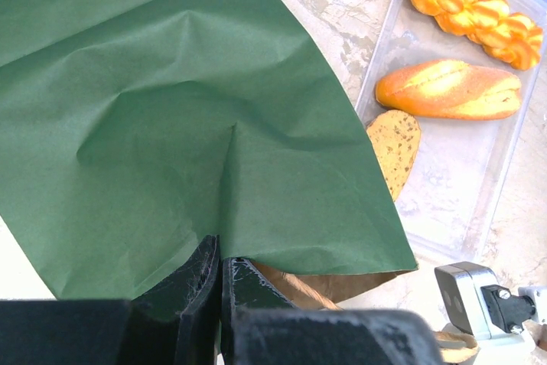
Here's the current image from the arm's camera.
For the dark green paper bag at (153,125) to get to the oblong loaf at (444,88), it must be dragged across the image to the right.
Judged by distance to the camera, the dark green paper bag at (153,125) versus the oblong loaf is closer.
